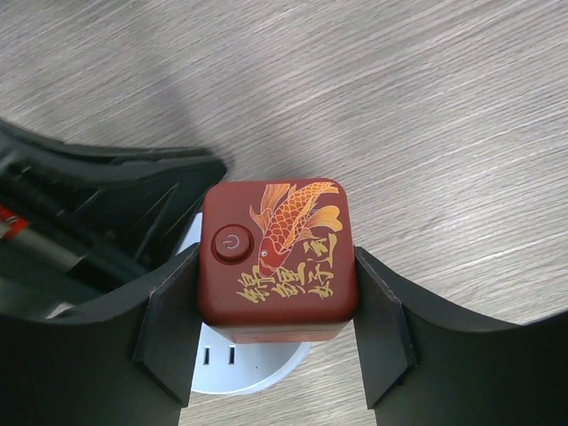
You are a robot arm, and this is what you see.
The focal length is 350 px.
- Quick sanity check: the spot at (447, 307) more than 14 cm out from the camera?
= no
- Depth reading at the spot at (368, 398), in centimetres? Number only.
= 11.5
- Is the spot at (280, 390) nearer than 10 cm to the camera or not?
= no
